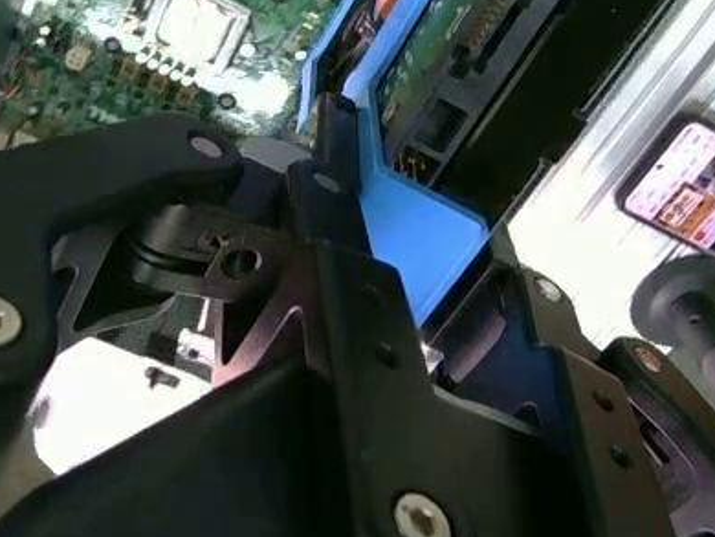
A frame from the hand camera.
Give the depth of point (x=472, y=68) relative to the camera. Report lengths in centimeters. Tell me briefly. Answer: The depth at point (x=472, y=68) is 13.1 cm.
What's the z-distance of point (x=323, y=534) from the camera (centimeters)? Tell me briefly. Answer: Looking through the camera, point (x=323, y=534) is about 6.9 cm away.
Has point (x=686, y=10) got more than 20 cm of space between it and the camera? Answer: yes
